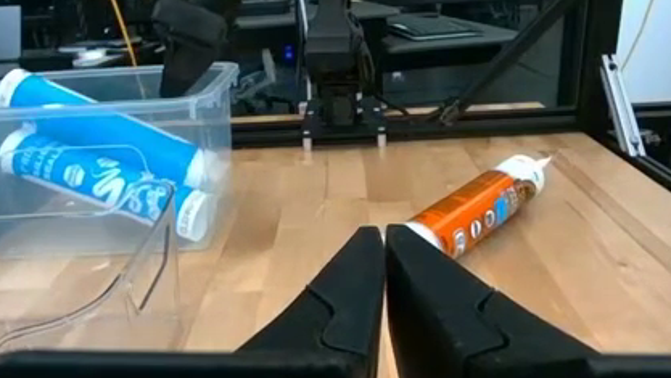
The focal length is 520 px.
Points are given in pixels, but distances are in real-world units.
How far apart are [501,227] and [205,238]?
0.959ft

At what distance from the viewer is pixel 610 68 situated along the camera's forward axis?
73.2cm

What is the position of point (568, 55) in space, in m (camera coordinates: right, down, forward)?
(0.360, -0.206, 0.788)

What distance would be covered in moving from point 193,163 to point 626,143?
0.559 metres

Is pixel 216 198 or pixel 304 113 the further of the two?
pixel 304 113

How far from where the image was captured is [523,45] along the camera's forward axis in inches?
29.47

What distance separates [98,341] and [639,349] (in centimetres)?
38.4

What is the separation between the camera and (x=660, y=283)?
41.9 cm

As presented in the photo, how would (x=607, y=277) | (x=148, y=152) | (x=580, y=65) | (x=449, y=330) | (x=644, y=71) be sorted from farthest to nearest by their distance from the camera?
1. (x=644, y=71)
2. (x=580, y=65)
3. (x=148, y=152)
4. (x=607, y=277)
5. (x=449, y=330)

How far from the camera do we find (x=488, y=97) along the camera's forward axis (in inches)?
33.98

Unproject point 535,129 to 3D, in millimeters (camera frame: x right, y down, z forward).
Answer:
(305, -92, 790)

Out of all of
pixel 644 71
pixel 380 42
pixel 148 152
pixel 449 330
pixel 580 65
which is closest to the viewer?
pixel 449 330

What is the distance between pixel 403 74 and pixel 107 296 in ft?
3.128

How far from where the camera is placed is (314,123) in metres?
0.792

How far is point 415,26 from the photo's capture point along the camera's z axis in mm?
1397

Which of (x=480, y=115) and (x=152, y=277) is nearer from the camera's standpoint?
(x=152, y=277)

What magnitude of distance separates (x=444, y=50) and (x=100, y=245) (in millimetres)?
940

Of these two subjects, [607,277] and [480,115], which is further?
[480,115]

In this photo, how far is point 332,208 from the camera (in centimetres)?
58.2

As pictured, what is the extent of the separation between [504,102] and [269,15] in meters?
0.595

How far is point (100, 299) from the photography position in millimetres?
429

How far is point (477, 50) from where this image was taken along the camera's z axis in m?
1.213

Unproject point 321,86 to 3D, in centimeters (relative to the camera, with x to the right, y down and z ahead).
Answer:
(-2.1, -15.0, 75.1)
